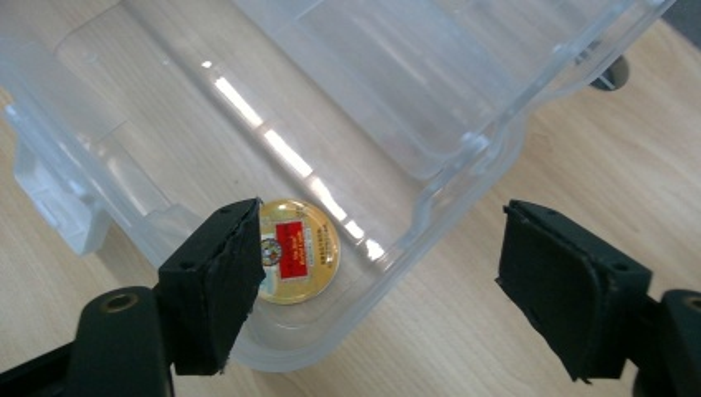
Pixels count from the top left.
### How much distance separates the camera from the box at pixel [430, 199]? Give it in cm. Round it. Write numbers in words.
twenty-eight centimetres

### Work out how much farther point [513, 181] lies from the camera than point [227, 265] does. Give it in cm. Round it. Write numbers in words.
twenty-one centimetres

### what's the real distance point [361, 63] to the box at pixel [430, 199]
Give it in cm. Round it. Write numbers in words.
thirteen centimetres

